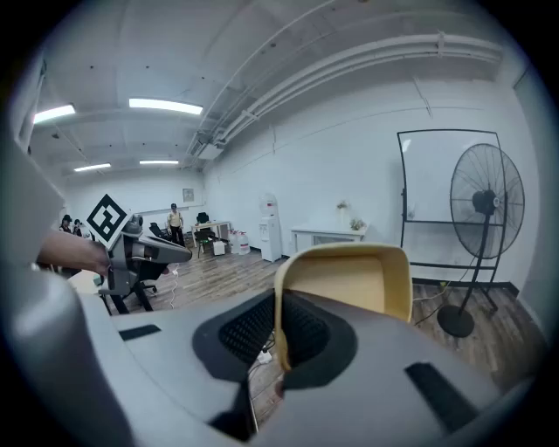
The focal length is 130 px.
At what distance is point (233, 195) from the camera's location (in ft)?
11.618

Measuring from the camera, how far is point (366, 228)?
1166mm

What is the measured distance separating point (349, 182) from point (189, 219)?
18.685ft

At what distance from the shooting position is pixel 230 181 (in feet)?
11.771

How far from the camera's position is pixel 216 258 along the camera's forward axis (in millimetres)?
2802

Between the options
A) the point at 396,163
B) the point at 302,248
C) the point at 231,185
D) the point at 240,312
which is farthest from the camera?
the point at 231,185

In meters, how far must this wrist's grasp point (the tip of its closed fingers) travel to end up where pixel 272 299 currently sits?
0.012

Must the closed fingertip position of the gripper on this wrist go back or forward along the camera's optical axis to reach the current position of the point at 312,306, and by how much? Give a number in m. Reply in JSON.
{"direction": "back", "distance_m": 0.029}

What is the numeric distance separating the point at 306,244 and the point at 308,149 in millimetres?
1585

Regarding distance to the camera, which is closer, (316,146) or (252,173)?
(316,146)

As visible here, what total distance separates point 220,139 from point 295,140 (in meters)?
1.899

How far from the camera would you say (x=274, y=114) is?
223.1 cm

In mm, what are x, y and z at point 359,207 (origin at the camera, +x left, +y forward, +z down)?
(-1020, 1586, -219)

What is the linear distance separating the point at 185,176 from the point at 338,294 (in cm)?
630.4

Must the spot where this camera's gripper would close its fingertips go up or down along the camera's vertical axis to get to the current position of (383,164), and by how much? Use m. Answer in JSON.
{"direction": "up", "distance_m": 0.781}

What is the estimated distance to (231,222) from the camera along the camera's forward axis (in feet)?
12.521

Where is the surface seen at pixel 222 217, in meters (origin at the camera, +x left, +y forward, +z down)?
(2.027, 4.219, -0.204)

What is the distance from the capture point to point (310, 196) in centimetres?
204.7

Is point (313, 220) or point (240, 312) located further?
point (313, 220)

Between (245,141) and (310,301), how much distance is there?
143.54 inches

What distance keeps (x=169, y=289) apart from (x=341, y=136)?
133.17 inches

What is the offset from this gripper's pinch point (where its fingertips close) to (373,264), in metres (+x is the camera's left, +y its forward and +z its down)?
(-0.127, 0.043, 0.001)

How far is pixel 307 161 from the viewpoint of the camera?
77.52 inches

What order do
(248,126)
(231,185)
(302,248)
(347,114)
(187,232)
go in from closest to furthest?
(347,114) < (302,248) < (248,126) < (231,185) < (187,232)

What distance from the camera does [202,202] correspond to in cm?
510.4

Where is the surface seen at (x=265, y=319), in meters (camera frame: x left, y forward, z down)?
(0.013, 0.089, 0.075)

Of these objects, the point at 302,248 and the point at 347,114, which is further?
the point at 302,248
